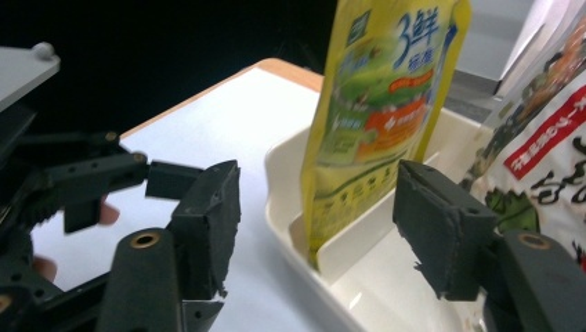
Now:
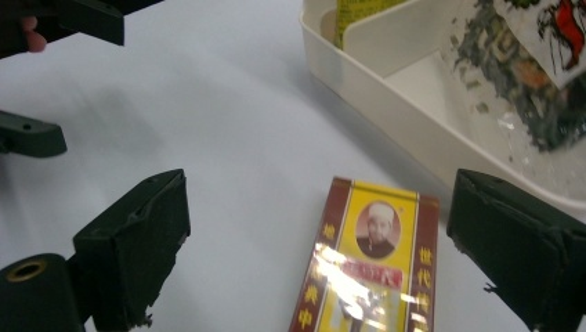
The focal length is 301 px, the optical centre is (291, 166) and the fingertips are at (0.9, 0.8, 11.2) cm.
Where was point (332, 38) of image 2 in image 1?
[306, 252]
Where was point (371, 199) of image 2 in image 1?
out of view
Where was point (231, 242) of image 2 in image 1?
out of view
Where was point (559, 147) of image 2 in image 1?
out of view
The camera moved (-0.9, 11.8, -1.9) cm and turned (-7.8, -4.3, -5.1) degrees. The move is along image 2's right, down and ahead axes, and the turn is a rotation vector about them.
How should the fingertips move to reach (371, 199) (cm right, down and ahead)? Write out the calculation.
Match in image 1: out of view, so can't triangulate
Estimated depth ~ 16.6 cm
Right of the camera = (x - centre x) * depth / focal length = (371 - 291) * 16.6 / 301 = 4.4 cm
Down from the camera = (y - centre y) * depth / focal length = (199 - 166) * 16.6 / 301 = 1.8 cm
Offset = (right, down, depth) - fingertips = (4.4, 1.8, 16.6) - (0.9, 0.8, 11.2) = (3.5, 1.0, 5.4) cm
Is that point where the fingertips would close? no
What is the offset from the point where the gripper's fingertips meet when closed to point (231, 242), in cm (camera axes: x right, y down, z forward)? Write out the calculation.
Match in image 1: out of view, so can't triangulate
Estimated depth ~ 18.3 cm
Right of the camera = (x - centre x) * depth / focal length = (231 - 291) * 18.3 / 301 = -3.6 cm
Down from the camera = (y - centre y) * depth / focal length = (242 - 166) * 18.3 / 301 = 4.6 cm
Offset = (right, down, depth) - fingertips = (-3.6, 4.6, 18.3) - (0.9, 0.8, 11.2) = (-4.5, 3.8, 7.1) cm
Is that point where the fingertips would close? no
